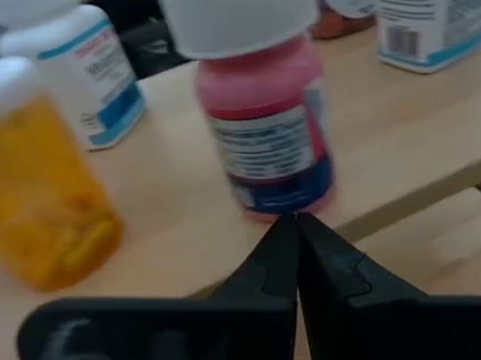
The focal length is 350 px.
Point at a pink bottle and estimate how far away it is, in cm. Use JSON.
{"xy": [240, 15], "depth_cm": 8.0}
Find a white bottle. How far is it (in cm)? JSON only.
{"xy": [432, 9], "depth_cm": 15.3}
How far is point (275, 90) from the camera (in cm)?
9.1
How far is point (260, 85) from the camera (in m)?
0.090
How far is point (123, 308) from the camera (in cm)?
3.4
